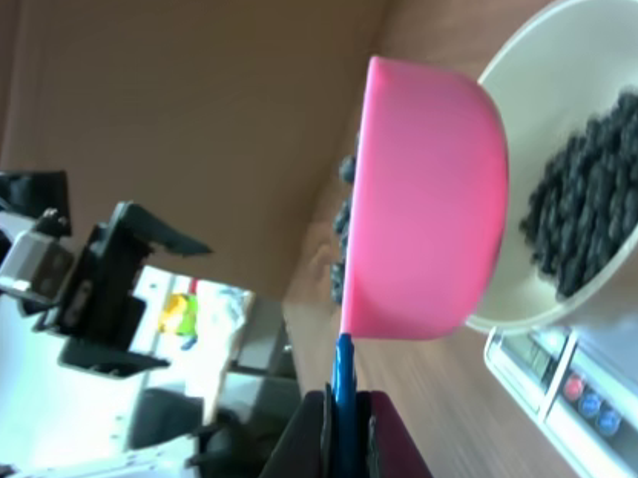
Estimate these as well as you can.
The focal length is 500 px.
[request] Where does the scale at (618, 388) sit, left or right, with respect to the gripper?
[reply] right
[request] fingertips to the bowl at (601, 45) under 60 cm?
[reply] yes
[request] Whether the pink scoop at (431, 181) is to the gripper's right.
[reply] yes
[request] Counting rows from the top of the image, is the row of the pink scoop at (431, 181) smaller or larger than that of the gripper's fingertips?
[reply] smaller
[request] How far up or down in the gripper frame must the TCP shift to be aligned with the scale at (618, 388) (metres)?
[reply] 0.107 m down
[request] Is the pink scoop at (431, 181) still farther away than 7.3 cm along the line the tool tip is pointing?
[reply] no
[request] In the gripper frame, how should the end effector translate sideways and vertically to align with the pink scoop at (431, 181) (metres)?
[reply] 0.018 m right; 0.036 m up
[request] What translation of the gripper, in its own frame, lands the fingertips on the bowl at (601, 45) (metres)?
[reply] 0.129 m right; 0.054 m up; 0.201 m forward
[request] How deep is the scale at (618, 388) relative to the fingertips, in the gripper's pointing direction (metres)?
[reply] 0.127 m
